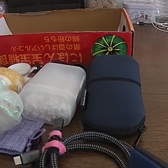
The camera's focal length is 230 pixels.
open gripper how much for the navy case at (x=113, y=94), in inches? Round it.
3 inches

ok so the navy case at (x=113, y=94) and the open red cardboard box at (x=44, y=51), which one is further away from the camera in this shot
the open red cardboard box

